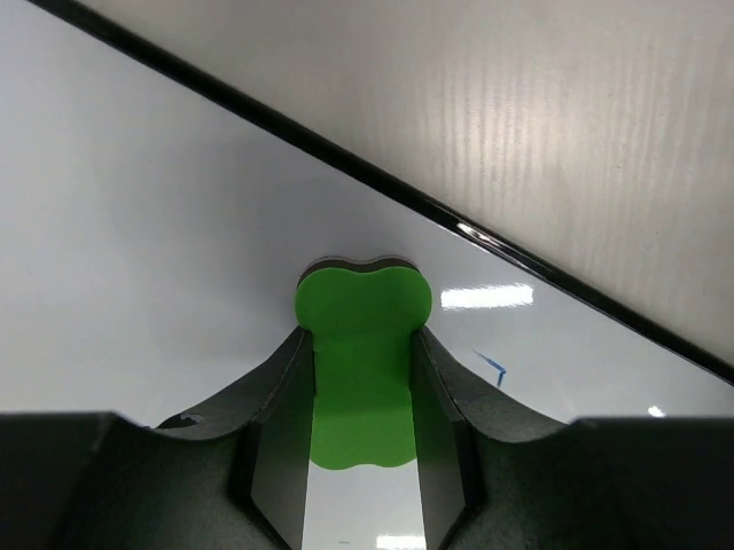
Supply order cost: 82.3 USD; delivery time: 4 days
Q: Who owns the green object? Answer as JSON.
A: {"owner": null, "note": "can't tell from the photo"}
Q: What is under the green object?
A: A whiteboard
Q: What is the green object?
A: An eraser
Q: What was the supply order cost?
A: 82.3 USD
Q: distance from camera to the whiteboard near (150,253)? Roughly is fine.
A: about 0.14 metres
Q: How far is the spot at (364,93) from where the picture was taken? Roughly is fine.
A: about 0.13 metres
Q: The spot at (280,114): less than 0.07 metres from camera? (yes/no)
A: no
